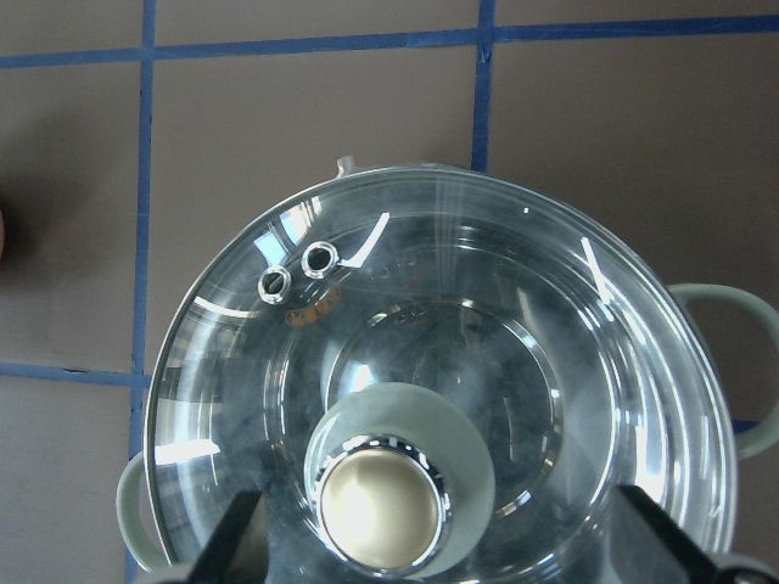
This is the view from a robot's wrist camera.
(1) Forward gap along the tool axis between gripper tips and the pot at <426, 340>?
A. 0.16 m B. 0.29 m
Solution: A.
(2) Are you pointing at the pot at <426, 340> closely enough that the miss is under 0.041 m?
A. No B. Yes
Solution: B.
